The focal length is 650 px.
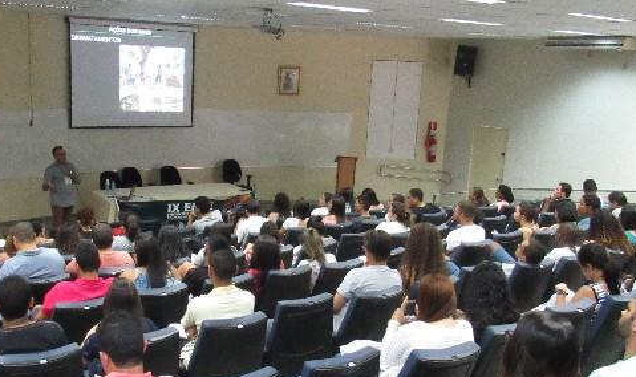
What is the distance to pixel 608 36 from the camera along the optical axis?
11.7 meters

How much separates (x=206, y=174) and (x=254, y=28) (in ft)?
9.93

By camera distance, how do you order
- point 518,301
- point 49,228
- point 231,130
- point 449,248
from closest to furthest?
1. point 518,301
2. point 449,248
3. point 49,228
4. point 231,130

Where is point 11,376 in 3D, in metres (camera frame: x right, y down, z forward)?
(-1.36, 0.84, 2.79)

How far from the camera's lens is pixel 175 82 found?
1222 cm

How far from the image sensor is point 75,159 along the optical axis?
442 inches

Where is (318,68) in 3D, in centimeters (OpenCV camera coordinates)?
(-1, -258, 1405)

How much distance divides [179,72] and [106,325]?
33.7 ft

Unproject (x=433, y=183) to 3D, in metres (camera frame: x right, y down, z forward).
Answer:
(2.73, -0.11, 15.79)

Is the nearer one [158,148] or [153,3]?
[153,3]

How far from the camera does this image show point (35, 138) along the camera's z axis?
10683 mm

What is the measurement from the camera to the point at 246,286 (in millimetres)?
4504

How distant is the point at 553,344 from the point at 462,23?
8.78 metres

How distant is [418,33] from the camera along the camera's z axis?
1312cm

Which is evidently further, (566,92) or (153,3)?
(566,92)

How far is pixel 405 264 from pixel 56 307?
7.84 feet

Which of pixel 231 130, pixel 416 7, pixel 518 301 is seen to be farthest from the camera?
pixel 231 130

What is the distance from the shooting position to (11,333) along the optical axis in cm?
308

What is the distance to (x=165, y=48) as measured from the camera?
11927mm

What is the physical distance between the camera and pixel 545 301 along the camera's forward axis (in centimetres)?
550

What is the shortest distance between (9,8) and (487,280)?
28.7 ft

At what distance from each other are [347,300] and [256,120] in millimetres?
9354
